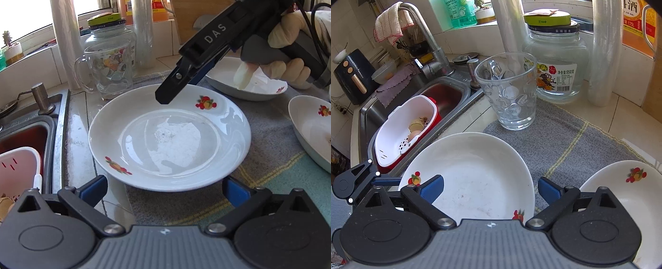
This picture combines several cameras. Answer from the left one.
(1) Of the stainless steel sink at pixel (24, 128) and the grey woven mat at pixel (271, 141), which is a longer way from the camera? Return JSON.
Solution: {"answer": "stainless steel sink"}
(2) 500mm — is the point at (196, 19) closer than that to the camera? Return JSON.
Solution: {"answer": true}
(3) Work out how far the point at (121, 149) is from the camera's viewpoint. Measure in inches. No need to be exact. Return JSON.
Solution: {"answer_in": 7}
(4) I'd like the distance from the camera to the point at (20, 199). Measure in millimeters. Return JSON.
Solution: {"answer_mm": 65}
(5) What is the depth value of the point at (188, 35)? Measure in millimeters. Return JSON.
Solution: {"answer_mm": 368}
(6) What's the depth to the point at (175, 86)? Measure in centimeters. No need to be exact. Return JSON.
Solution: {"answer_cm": 16}
